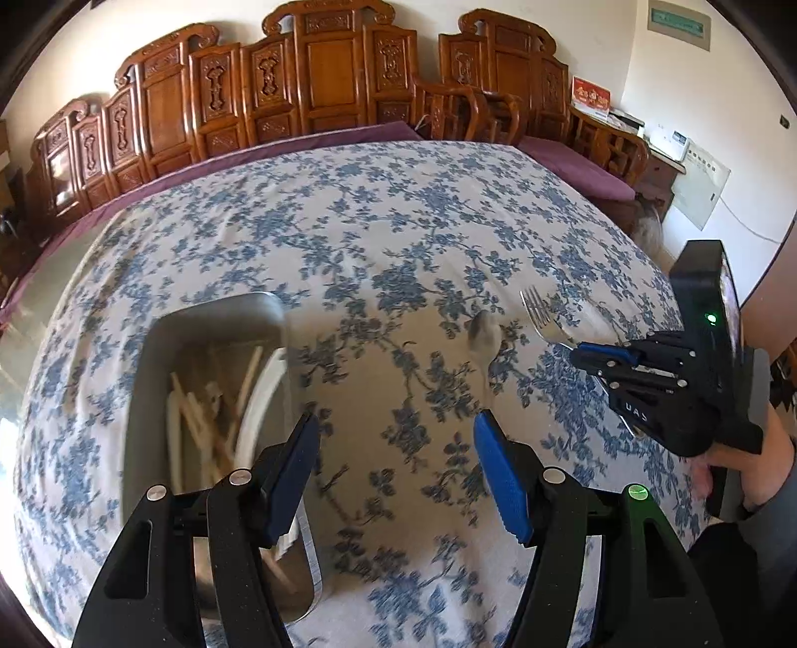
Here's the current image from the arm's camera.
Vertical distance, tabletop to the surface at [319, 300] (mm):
0
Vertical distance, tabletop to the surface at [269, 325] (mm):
23
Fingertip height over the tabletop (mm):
75
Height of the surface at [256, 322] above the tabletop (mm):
27
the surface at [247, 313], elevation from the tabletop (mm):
37
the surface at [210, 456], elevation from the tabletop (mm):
16
